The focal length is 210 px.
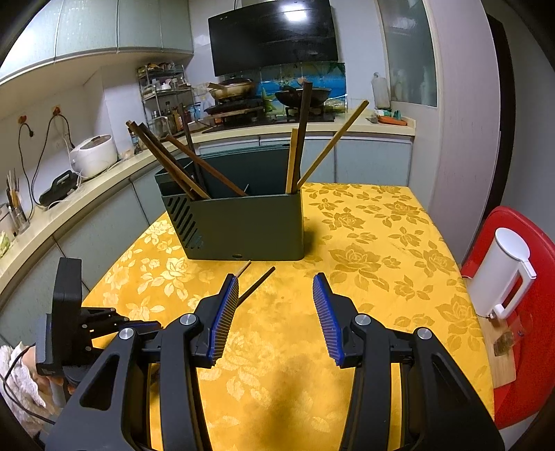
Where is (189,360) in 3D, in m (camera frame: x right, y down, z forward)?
(-0.030, 0.046, 0.060)

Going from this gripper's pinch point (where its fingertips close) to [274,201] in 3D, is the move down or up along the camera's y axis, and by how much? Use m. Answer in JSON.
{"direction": "up", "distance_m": 0.071}

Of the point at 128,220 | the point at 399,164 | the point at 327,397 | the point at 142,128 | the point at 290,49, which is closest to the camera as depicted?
the point at 327,397

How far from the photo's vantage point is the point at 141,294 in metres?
0.30

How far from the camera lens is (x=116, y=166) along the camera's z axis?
2.858ft

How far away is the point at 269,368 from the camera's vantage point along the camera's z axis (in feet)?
0.63

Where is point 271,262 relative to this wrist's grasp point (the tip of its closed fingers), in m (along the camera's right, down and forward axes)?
(-0.007, 0.018, 0.206)

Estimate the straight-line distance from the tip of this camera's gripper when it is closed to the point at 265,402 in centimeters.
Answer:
14.1

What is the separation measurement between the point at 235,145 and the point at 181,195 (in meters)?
0.84

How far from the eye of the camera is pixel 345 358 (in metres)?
0.06

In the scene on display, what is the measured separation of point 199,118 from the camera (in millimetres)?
1384

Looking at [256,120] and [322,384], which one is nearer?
[322,384]

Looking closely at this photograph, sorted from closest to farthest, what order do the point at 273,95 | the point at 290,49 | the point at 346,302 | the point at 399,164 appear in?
1. the point at 346,302
2. the point at 399,164
3. the point at 290,49
4. the point at 273,95

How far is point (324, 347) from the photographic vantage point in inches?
8.14

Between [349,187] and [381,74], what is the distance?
118.6 cm

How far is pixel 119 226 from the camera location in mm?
713

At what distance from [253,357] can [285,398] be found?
0.06 m

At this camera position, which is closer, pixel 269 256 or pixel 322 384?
pixel 322 384

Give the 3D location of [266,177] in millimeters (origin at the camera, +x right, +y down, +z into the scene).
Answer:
(-12, -72, 303)

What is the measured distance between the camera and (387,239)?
0.34 metres

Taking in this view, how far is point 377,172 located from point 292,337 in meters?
0.94

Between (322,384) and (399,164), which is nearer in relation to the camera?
(322,384)

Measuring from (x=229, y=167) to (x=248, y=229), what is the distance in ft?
0.31

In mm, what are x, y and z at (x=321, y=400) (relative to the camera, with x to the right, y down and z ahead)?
(45, 170, 155)

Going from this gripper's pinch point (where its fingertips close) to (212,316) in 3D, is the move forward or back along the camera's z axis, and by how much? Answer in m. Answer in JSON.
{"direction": "back", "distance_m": 0.045}

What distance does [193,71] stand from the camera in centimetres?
128.5

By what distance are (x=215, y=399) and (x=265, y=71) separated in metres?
1.67
